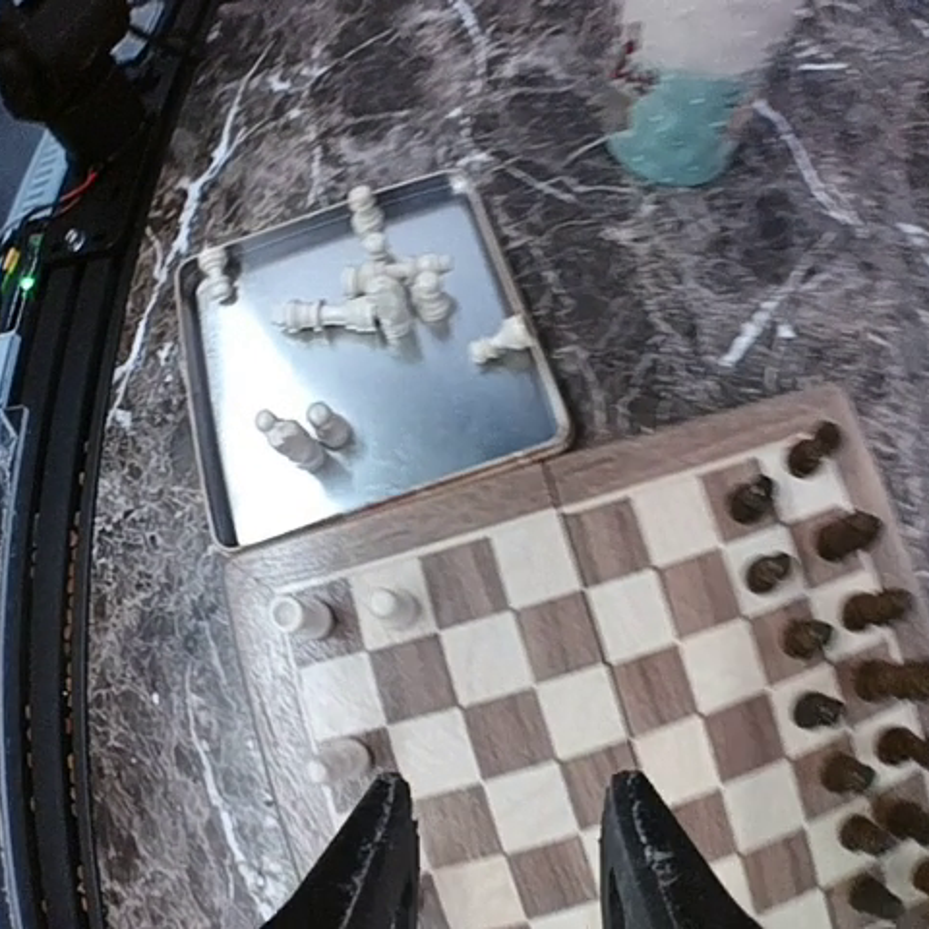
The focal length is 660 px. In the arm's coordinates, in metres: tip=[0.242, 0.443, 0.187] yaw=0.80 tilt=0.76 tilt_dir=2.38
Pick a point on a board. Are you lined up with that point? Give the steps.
Board: at (591, 639)
Spot straight below the gripper: (515, 725)
Gap right in the image ≈ 0.029 m
Gap up in the image ≈ 0.034 m
Image right, in the arm's axes = (cos(yaw), sin(yaw)) = (cos(0.80), sin(0.80)) = (0.697, 0.717)
Image up, in the arm's axes = (-sin(yaw), cos(yaw)) = (-0.717, 0.697)
Move = gap right × image right + gap up × image up = 0.029 × (0.697, 0.717) + 0.034 × (-0.717, 0.697) = (-0.004, 0.044) m
Target = tip + move = (0.242, 0.443) + (-0.004, 0.044) = (0.238, 0.487) m
Length of the move = √((-0.004)² + 0.044²) = 0.044 m
Lined up (within 0.02 m)? 0.044 ≥ 0.02, so no
